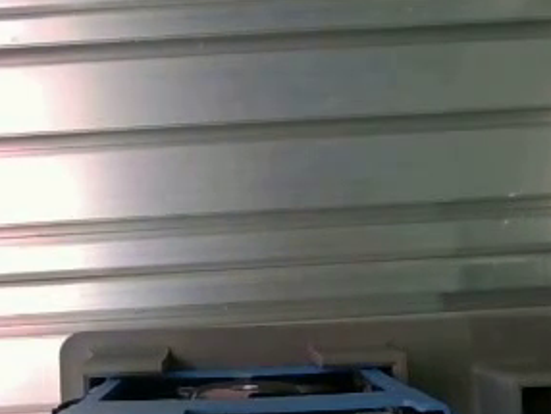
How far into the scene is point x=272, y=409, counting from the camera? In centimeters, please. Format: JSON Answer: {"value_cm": 20.7}
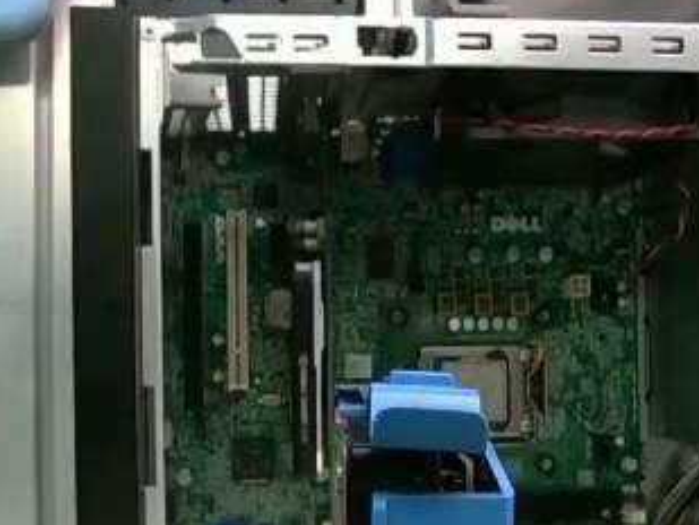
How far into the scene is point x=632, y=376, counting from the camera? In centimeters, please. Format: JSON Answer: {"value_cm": 45.2}
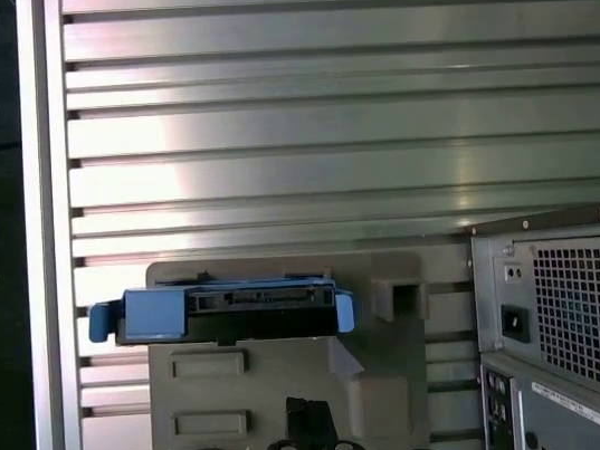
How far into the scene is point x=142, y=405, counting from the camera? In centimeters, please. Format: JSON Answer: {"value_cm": 33.8}
